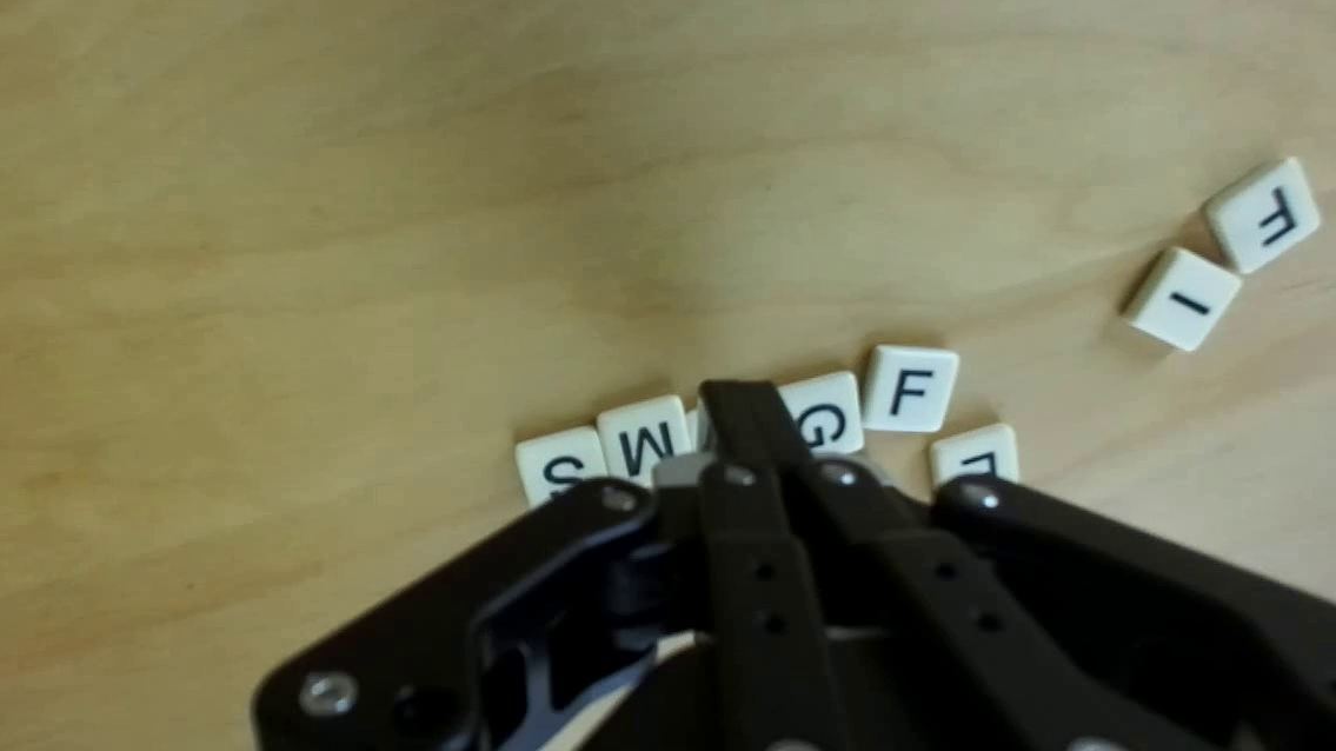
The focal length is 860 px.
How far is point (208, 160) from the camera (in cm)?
15.8
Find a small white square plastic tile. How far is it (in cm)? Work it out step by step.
Location: (977, 452)
Endpoints: (929, 457), (1018, 452)
Size in pixels = sqrt((1018 - 929)^2 + (457 - 452)^2) = 89 px
Real size ≈ 2.1 cm
Distance from the camera = focal length * real size / size in pixels = 860 * 2.1 / 89 = 20.3 cm
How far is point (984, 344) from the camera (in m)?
0.190
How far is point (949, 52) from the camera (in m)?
0.166
